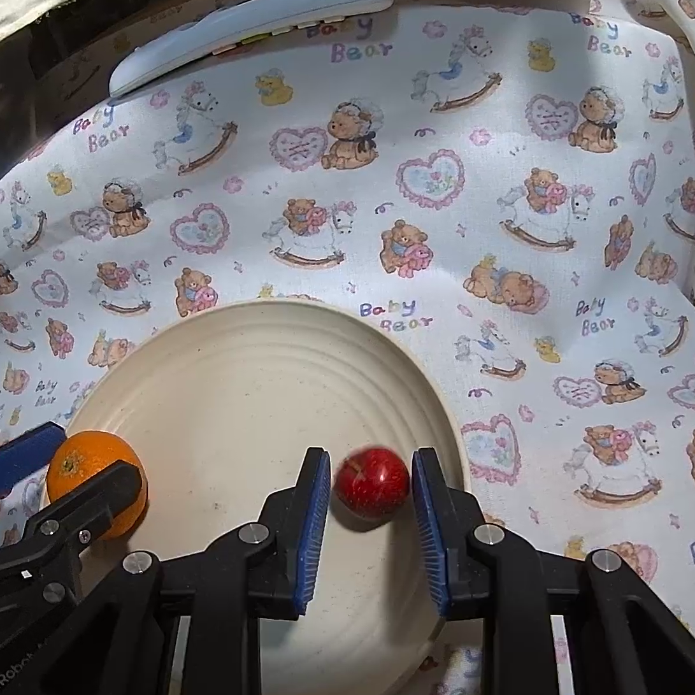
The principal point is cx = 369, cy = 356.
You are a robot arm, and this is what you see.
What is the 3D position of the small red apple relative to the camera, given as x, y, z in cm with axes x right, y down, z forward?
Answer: (0.1, 4.0, 12.2)
